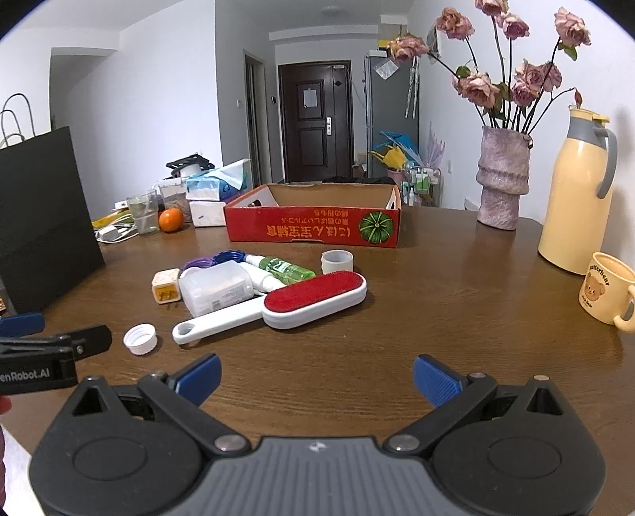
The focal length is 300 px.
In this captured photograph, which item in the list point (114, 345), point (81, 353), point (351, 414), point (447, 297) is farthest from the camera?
point (447, 297)

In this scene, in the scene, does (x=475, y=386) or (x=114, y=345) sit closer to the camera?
(x=475, y=386)

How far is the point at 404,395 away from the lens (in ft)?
0.79

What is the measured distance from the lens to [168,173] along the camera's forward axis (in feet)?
9.09

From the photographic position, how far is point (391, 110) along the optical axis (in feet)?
8.67

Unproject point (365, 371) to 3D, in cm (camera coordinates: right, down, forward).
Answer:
(4.4, 8.0, 26.9)

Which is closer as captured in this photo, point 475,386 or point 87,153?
point 475,386

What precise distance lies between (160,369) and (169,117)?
3.20 m

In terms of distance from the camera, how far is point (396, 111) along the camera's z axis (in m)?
2.64

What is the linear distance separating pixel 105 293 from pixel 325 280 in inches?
15.16

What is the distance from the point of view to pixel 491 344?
28.3 centimetres

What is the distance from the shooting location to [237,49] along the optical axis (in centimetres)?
253.9

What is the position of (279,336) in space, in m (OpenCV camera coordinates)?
(-0.043, 0.054, 0.317)

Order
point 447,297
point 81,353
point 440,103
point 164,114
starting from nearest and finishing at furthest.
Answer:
point 81,353, point 447,297, point 440,103, point 164,114

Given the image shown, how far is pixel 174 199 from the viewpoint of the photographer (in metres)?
0.69

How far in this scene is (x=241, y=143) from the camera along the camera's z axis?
10.228ft

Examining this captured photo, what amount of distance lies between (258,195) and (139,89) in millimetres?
3147

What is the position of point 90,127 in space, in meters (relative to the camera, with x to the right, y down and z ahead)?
(-2.917, -2.030, 2.492)

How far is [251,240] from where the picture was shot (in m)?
0.56

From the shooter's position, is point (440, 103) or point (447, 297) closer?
point (447, 297)

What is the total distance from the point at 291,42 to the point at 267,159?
2.19 meters

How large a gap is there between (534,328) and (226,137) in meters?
3.17

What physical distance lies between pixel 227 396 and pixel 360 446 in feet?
0.73
